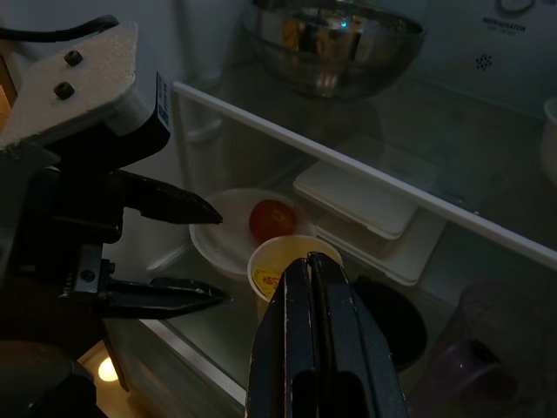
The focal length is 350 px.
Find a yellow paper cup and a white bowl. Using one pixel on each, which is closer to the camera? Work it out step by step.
Yellow paper cup: pixel (270, 260), depth ≈ 35.4 cm
White bowl: pixel (227, 244), depth ≈ 42.7 cm
Compare the depths: 35.4 < 42.7
Closer: yellow paper cup
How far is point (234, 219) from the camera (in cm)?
44.9
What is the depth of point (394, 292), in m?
0.37
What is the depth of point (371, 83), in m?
0.32
